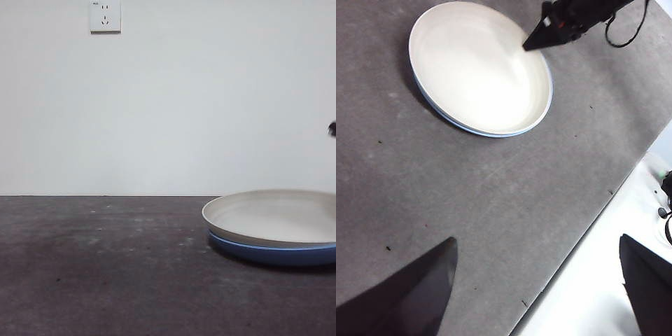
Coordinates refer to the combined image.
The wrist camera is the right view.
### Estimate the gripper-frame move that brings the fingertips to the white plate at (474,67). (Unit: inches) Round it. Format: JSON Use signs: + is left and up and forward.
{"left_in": 4, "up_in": 2, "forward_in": 16}

